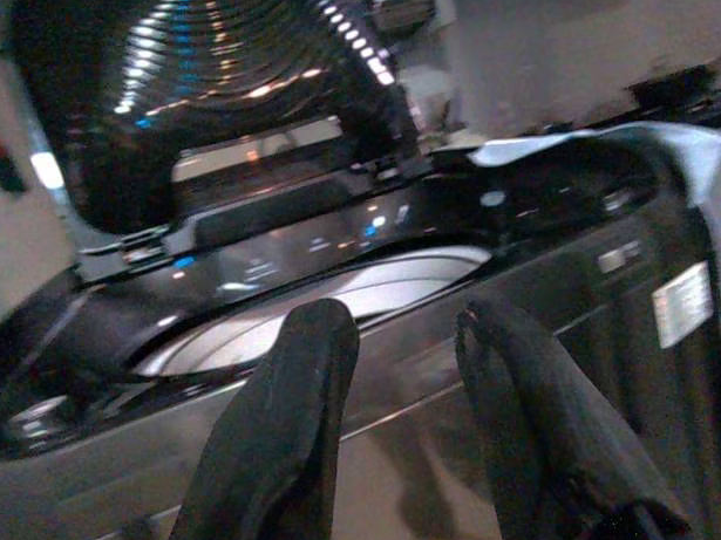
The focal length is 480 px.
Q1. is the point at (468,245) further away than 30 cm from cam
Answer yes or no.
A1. Yes

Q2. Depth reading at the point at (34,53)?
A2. The camera sees the point at (34,53) at a depth of 53.7 cm.

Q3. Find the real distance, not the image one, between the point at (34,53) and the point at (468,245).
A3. distance from the point at (34,53) to the point at (468,245) is roughly 55.6 cm

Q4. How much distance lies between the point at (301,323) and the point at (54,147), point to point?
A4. The 3D distance between the point at (301,323) and the point at (54,147) comes to 58.6 cm.

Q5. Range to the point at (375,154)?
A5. The estimated depth of the point at (375,154) from the camera is 67.3 cm.

